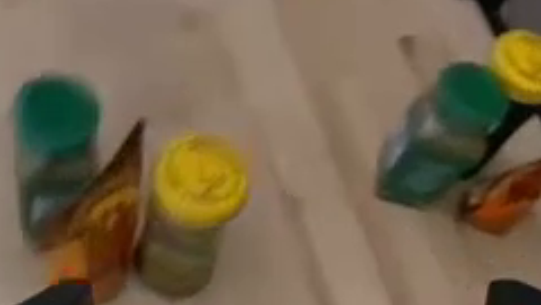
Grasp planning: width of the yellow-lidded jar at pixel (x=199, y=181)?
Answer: About 0.038 metres.
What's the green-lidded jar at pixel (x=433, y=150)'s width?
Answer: About 0.051 metres.
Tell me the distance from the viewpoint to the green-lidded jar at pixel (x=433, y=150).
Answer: About 0.448 metres.
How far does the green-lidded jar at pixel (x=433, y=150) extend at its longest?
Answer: About 0.108 metres.
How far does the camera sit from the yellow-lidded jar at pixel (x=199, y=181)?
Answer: About 0.357 metres.
